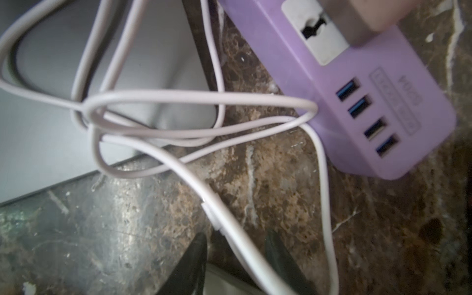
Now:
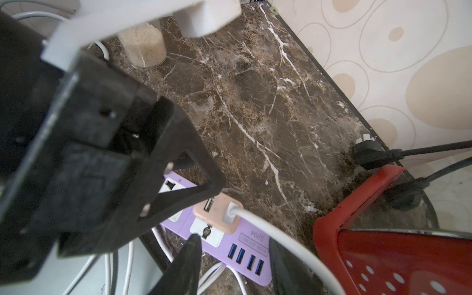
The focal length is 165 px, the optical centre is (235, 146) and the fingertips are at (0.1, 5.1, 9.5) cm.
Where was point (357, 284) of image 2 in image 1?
out of view
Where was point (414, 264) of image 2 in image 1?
out of view
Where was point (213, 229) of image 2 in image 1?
[328, 28]
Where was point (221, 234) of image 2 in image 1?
[341, 46]
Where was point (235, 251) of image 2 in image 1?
[352, 93]
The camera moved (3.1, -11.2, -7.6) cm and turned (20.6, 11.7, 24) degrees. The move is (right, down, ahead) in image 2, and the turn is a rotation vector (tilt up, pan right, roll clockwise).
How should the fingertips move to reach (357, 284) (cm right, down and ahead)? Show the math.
Same point in image 1: out of view, so can't triangulate
Depth ≈ 16.4 cm
Right of the camera ≈ 12.2 cm
Down from the camera ≈ 12.9 cm
Offset = (right, down, depth) - fingertips = (12.2, 12.9, 16.4) - (0.1, 5.1, 9.5) = (12.1, 7.8, 6.9) cm
Between the fingers? no
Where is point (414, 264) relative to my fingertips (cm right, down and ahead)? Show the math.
Same point in image 1: out of view, so can't triangulate
Depth ≈ 11.3 cm
Right of the camera ≈ 12.3 cm
Down from the camera ≈ 7.6 cm
Offset = (right, down, depth) - fingertips = (12.3, 7.6, 11.3) - (0.1, 5.1, 9.5) = (12.2, 2.5, 1.8) cm
Between the fingers? no
